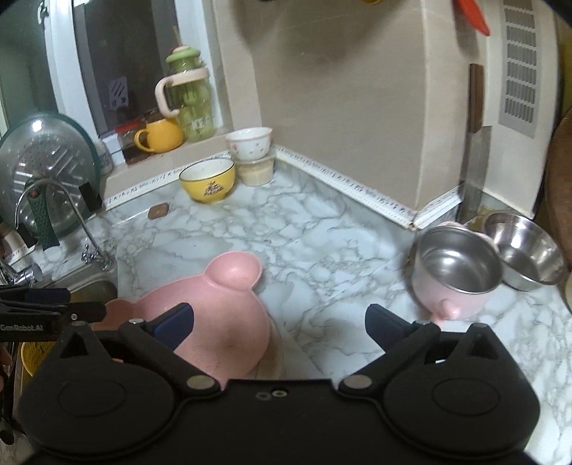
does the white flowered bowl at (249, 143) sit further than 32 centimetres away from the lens Yep
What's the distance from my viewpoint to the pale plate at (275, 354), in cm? Around 26.0 centimetres.
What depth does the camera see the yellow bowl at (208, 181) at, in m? Maybe 0.530 metres.
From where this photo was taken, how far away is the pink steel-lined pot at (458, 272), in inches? 12.3 inches, roughly.
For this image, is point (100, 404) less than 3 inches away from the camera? Yep
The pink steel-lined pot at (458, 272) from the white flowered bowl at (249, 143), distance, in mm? Roughly 476 millimetres.
